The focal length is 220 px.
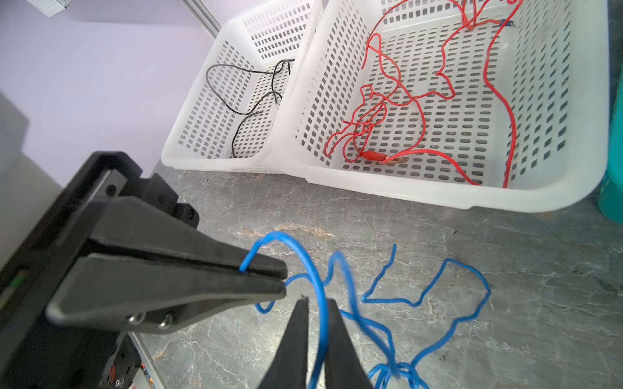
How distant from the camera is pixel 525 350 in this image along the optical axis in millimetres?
185

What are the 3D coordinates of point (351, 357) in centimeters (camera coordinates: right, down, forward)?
(1.1, 4.7, 6.4)

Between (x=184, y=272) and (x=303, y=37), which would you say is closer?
(x=184, y=272)

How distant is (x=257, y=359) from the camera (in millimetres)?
286

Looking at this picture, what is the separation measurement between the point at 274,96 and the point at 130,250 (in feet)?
1.39

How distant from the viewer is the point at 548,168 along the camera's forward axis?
15.4 cm

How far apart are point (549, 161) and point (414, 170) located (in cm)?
12.8

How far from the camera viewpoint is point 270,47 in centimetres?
50.0

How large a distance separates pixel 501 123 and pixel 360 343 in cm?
27.9

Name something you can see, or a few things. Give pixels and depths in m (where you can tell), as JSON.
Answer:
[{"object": "table", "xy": [539, 336], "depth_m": 0.184}, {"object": "black cable", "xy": [233, 141]}, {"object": "small metal clip", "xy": [396, 160], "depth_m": 0.286}, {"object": "red cable", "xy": [365, 123]}]

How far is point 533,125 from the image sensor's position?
19.2 centimetres

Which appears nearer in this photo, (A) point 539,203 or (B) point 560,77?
(A) point 539,203

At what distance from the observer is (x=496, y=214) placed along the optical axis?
22.8 cm

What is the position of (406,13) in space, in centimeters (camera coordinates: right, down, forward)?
(15.0, -26.8, 36.1)

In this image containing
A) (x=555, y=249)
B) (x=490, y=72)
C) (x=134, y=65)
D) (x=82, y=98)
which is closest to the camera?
(x=555, y=249)

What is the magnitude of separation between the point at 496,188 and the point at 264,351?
0.31m

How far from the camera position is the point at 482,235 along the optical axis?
22.7 cm

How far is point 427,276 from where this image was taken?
0.24 meters
